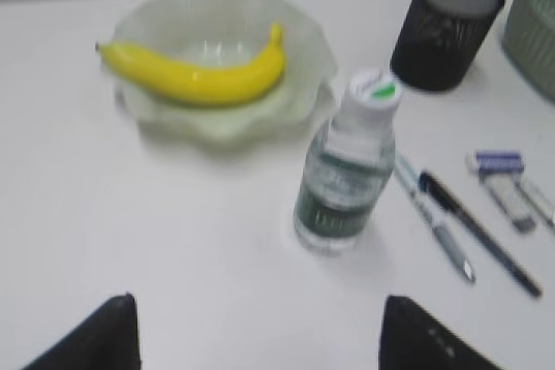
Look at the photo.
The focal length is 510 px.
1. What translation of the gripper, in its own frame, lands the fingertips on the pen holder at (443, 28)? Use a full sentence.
In gripper coordinates, the offset from the fingertips to the pen holder at (443, 28) is 6.8 in right, 1.9 in up and 15.2 in forward.
